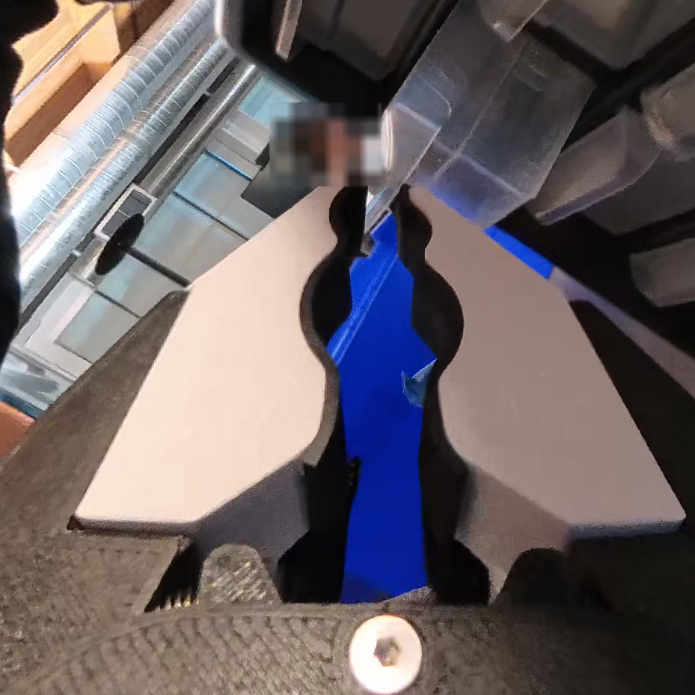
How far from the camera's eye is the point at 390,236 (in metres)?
0.529

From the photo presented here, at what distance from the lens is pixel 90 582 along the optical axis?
6.6 centimetres

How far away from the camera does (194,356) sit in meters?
0.088

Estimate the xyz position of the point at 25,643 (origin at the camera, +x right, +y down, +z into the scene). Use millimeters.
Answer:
(-28, 25, 62)

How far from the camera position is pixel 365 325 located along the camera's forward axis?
34.4 centimetres

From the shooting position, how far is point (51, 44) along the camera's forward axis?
4.250 m

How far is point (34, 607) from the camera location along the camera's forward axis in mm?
64

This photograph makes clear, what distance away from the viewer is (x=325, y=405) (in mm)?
80

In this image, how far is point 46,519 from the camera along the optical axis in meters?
0.071
